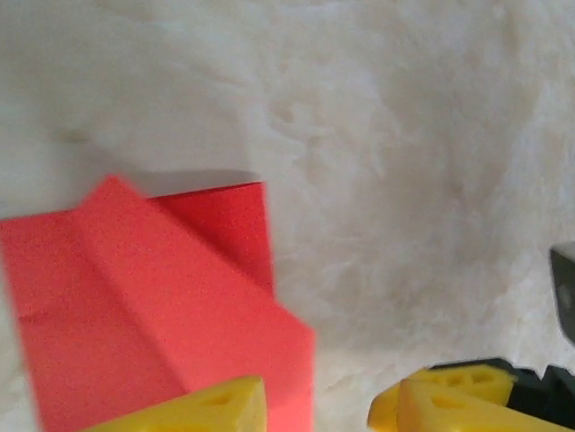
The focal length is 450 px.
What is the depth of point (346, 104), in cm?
22.3
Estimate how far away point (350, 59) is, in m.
0.221
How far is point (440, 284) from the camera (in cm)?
30.3
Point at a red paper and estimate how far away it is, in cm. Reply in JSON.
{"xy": [137, 317], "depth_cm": 16.0}
